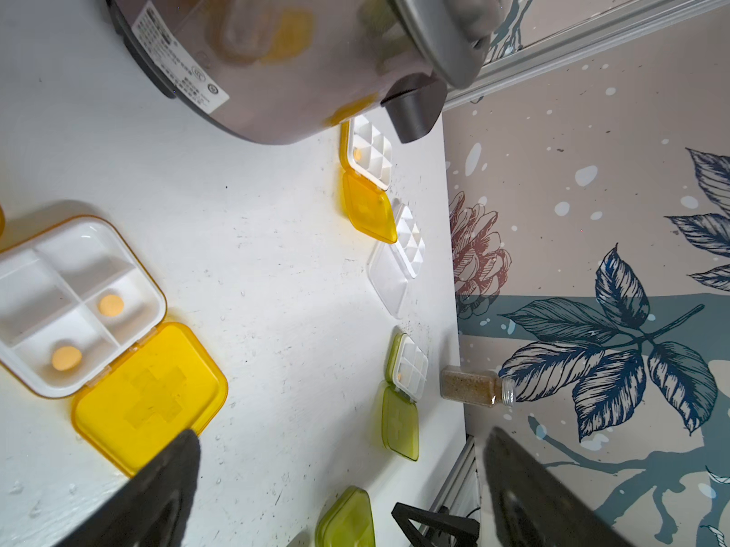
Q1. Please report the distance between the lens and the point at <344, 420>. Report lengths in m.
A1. Around 0.341m.

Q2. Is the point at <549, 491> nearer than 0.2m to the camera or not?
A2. yes

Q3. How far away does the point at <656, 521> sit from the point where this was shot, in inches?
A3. Around 22.0in.

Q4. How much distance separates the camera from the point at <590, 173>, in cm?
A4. I'd estimate 57.1cm.

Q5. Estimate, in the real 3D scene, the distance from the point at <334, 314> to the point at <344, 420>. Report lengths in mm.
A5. My estimate is 111mm.

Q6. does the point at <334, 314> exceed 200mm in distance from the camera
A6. yes

